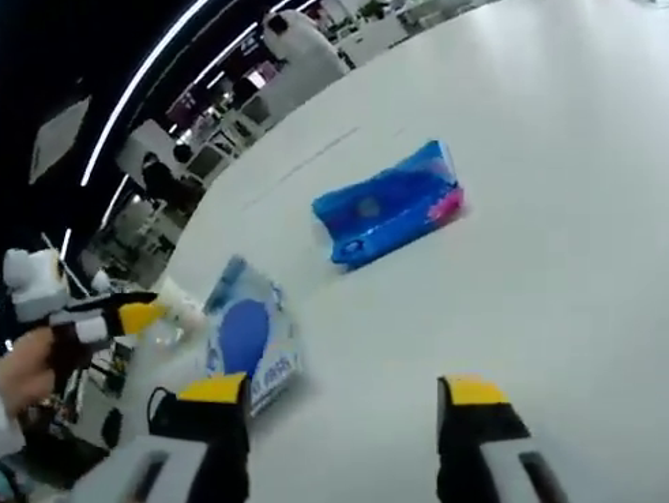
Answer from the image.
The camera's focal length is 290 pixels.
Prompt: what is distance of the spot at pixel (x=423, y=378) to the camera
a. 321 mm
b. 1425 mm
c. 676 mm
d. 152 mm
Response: d.

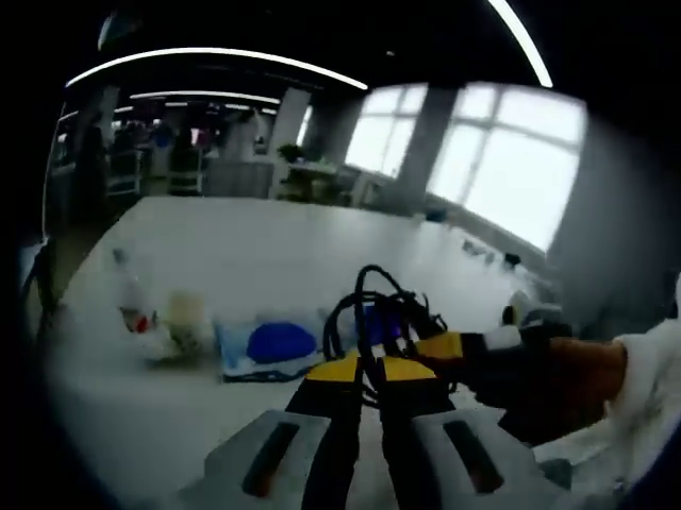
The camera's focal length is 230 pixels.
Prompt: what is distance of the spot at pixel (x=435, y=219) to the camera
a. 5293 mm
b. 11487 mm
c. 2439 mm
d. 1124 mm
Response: c.

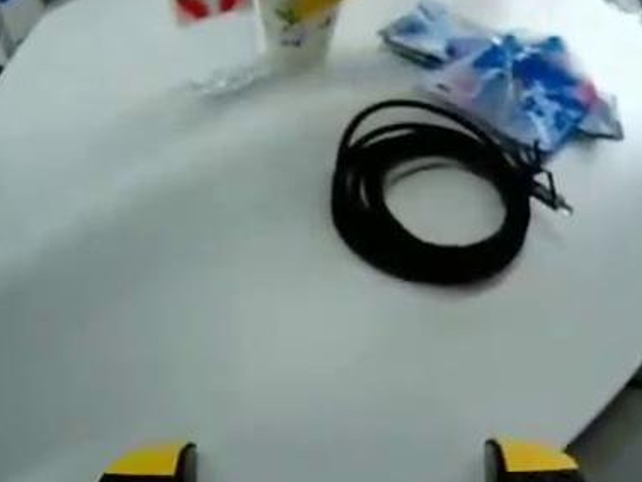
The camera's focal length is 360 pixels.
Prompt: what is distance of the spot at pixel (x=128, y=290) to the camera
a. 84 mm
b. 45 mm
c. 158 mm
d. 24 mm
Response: c.

